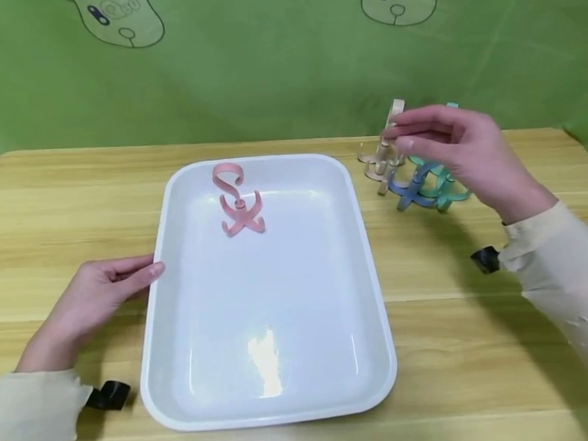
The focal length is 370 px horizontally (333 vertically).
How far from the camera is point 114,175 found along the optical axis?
0.600m

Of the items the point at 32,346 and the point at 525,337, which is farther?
the point at 525,337

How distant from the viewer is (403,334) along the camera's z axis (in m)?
0.446

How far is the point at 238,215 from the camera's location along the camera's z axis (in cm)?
53.5

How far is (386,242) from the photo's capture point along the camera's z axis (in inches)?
19.99

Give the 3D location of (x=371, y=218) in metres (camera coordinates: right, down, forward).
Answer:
(0.114, -0.003, 0.538)

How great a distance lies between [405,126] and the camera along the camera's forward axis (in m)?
0.377

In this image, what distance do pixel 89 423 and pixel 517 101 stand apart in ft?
2.459

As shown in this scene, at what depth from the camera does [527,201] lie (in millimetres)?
309

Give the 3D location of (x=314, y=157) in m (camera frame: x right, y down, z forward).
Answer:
(0.029, -0.099, 0.517)

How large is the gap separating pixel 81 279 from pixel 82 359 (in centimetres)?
12.1

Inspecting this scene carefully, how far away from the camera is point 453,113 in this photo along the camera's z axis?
34.3 centimetres

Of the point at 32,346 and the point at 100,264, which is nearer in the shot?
the point at 32,346

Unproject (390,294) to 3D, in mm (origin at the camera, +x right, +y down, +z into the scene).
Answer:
(121, 102, 465)

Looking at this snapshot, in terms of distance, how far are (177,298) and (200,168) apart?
196 millimetres

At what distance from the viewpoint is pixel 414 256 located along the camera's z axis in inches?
19.44

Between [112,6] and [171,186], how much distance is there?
0.232 metres

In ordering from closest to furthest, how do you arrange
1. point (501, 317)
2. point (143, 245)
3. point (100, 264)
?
point (100, 264) < point (501, 317) < point (143, 245)

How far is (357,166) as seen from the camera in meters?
0.595

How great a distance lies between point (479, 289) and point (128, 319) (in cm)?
44.2

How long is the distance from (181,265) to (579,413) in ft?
1.612

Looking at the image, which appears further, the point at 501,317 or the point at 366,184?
the point at 366,184

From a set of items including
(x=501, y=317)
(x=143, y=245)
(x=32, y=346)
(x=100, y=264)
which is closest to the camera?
(x=32, y=346)
